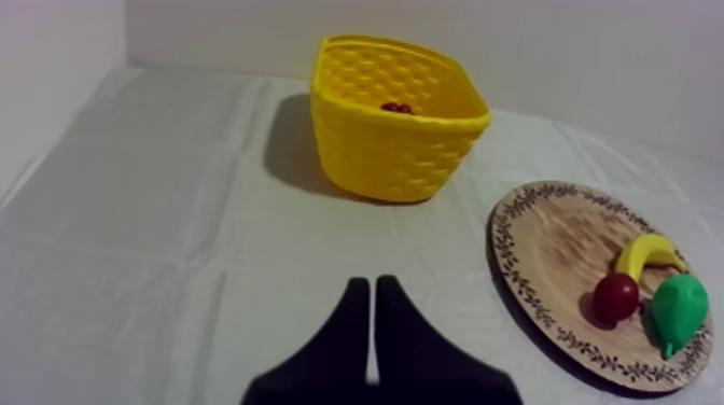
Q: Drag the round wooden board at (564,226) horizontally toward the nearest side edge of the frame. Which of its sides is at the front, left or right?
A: Right
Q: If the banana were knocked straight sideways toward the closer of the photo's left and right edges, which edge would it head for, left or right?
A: Right
